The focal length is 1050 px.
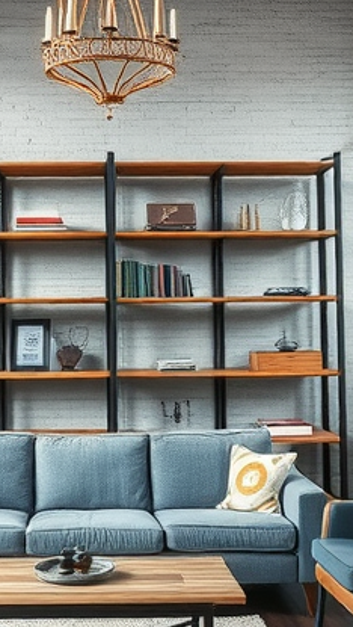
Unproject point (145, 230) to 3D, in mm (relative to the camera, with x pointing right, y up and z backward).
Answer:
(-199, 530, -6707)

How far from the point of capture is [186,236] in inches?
260

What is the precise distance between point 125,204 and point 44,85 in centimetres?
97

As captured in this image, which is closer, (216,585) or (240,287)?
(216,585)

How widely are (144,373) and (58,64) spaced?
115 inches

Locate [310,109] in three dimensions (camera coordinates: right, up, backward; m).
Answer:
(0.90, 1.38, -7.16)

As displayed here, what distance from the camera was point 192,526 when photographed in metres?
5.06

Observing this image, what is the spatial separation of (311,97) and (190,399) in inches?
86.3

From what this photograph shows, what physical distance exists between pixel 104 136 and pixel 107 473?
8.09 feet

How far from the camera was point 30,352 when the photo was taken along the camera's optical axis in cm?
683

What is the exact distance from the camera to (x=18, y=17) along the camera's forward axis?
6.98m

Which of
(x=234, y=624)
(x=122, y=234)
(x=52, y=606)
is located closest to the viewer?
(x=52, y=606)

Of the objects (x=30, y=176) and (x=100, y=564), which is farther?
(x=30, y=176)

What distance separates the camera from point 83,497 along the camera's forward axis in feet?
18.2

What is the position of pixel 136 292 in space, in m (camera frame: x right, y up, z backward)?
(-0.25, 0.13, -6.63)

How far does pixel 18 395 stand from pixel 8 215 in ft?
3.95

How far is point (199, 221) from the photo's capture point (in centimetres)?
713

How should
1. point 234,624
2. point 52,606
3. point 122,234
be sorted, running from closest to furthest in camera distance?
point 52,606 < point 234,624 < point 122,234

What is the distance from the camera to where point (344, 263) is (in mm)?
7185

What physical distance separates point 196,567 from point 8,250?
325cm

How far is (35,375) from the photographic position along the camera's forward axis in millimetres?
6395

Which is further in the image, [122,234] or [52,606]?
[122,234]

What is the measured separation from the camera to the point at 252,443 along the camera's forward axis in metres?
5.76
